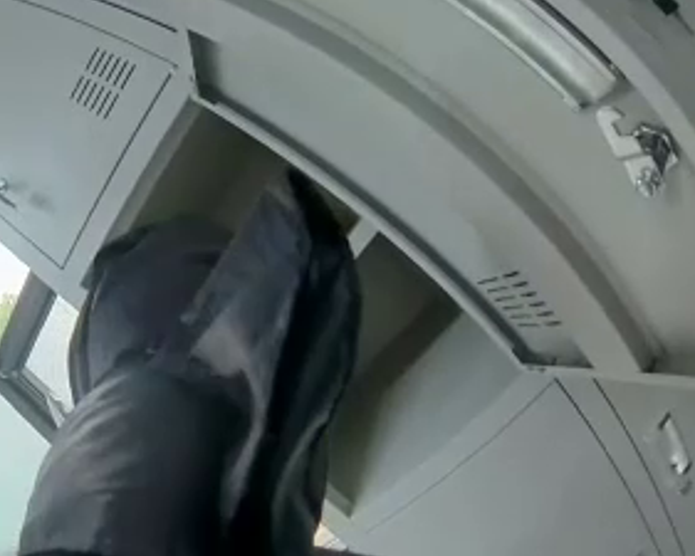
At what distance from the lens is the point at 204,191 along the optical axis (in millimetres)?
616

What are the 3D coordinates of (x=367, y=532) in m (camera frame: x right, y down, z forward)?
(0.045, 0.282, 0.388)

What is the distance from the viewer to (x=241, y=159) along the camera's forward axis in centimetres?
70.0

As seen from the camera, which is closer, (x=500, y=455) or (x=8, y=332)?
(x=500, y=455)

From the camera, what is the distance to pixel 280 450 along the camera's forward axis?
3.05 inches

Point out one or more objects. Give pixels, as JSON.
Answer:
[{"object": "umbrella", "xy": [199, 453]}]

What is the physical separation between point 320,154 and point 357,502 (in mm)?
370

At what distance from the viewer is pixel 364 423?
57.7cm

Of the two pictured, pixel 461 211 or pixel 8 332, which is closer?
pixel 461 211

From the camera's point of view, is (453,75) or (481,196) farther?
(481,196)

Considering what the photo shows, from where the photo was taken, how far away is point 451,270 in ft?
1.21

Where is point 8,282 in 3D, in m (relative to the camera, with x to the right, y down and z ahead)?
(-1.299, -0.049, 1.076)

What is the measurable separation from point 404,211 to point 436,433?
0.24 meters

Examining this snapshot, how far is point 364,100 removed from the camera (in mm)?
246

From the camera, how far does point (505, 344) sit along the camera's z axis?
375 mm

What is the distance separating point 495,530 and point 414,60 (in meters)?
0.45

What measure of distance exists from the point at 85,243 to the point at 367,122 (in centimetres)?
31.1

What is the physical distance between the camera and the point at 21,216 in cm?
33.7
